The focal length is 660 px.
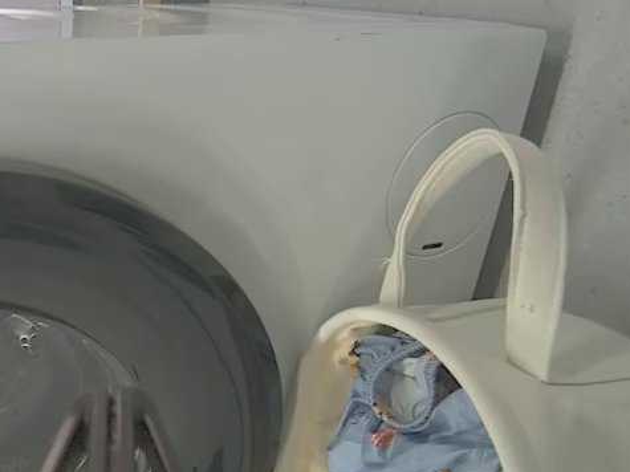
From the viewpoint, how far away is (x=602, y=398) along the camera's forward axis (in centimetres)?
39.3

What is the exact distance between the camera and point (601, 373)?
0.408 meters

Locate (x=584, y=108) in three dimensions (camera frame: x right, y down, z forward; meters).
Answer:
(0.187, -0.090, 0.561)

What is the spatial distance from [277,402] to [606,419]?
0.206 m

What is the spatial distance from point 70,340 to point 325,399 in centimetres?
21.1

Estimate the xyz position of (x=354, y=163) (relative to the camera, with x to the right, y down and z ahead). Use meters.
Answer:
(0.024, -0.050, 0.501)

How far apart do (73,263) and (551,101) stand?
1.280 feet

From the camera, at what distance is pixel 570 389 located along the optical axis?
0.388 metres

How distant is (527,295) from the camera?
1.233 ft

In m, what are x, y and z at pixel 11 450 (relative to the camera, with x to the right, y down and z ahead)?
(-0.243, 0.175, 0.482)

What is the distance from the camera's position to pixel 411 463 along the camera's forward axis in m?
0.425

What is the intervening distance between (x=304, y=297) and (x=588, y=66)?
0.853 feet

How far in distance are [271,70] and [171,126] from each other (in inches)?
2.88

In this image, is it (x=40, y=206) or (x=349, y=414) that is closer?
(x=40, y=206)

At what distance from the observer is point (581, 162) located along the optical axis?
0.566 m

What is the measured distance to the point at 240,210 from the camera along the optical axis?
0.466 meters

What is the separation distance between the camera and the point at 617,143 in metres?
0.541

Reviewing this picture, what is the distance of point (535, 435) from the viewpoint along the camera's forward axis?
364 millimetres

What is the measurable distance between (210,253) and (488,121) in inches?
9.49
